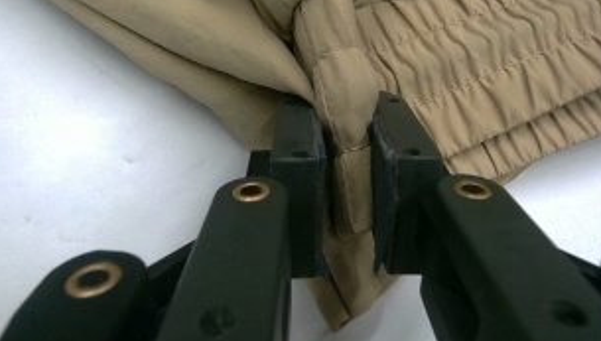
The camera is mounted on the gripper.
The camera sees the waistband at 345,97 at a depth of 3.6 inches.
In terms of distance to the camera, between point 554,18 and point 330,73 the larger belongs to point 554,18.
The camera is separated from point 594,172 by 4.8 inches.
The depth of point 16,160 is 4.4 inches.
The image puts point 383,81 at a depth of 4.3 inches.
